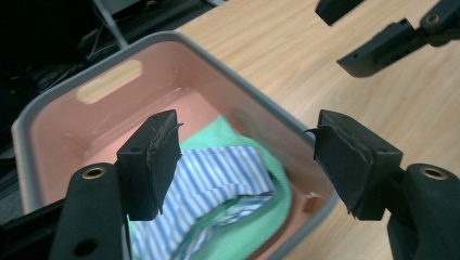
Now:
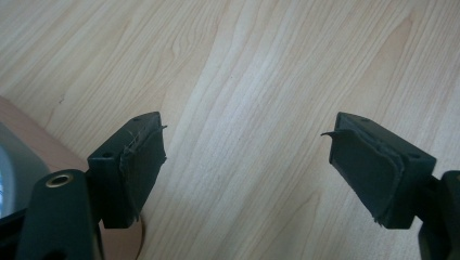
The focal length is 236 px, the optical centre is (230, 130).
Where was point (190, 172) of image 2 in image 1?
hidden
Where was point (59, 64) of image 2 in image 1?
hidden
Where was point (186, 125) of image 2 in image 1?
hidden
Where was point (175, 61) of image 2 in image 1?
[336, 107]
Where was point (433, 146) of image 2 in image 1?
out of view
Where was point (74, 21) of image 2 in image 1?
[252, 54]
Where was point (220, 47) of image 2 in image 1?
[374, 109]
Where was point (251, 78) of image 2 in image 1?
[398, 138]
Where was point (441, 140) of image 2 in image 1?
out of view
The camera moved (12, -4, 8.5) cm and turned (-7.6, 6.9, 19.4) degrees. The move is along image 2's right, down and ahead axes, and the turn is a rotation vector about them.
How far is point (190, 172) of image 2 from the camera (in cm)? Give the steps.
In image 1: hidden, so can't triangulate
Estimated depth ≈ 16.1 cm
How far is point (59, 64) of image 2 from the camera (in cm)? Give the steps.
In image 1: hidden, so can't triangulate
Estimated depth ≈ 24.2 cm
